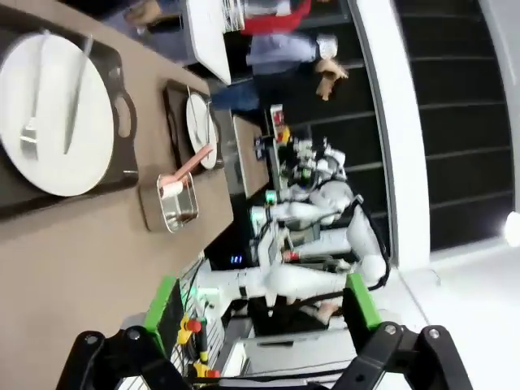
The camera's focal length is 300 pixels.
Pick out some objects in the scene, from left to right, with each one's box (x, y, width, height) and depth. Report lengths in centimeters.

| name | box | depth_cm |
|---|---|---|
| white plate | [0, 34, 114, 163] | 41.6 |
| dark brown tray | [0, 6, 138, 213] | 28.6 |
| silver fork | [20, 30, 30, 130] | 30.2 |
| silver knife | [64, 35, 29, 119] | 38.8 |
| metal container | [140, 174, 58, 59] | 70.7 |
| copper-colored handle utensil | [159, 145, 54, 42] | 61.1 |
| dark brown tray | [163, 80, 60, 96] | 82.6 |
| red emergency stop button | [185, 319, 17, 14] | 83.1 |
| white plate | [186, 93, 31, 77] | 98.5 |
| red emergency stop button | [206, 370, 14, 8] | 88.0 |

